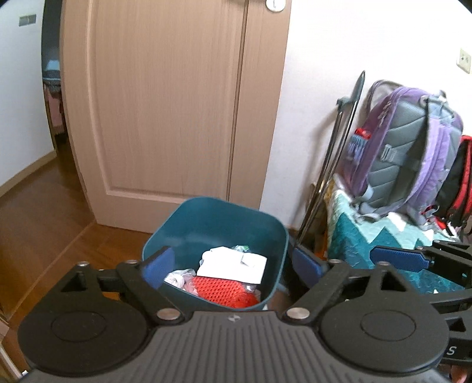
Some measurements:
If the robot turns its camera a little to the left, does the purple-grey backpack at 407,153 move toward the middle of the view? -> no
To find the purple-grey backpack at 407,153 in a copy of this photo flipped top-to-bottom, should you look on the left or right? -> right
